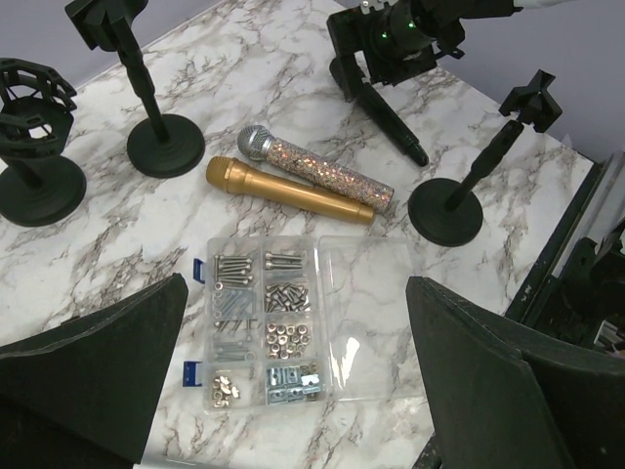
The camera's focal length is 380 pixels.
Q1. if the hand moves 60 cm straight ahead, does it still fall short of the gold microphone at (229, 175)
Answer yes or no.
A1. No

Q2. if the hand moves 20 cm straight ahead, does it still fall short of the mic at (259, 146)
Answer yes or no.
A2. Yes

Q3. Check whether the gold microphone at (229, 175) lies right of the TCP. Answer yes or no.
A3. No

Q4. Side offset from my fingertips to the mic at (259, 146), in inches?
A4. Left by 2.8 in

